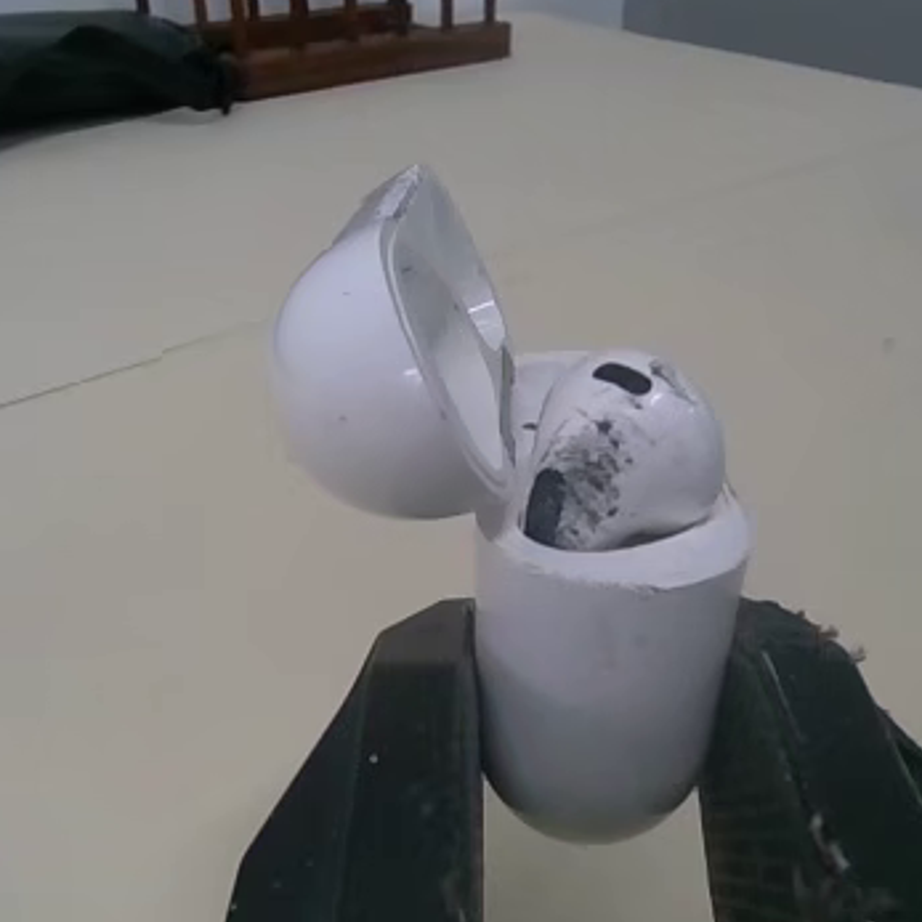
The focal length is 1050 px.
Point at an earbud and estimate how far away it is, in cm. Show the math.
Pixel: (628, 453)
Endpoints: (610, 549), (652, 357)
Apparent size = √((652 − 610)² + (549 − 357)²) = 197 px
Physical size ≈ 1.4 cm
Depth = focal length × physical size / apparent size = 1050 × 1.4 / 197 = 7.5 cm
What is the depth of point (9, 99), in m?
0.461
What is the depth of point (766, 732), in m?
0.071
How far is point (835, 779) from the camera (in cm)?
6.6
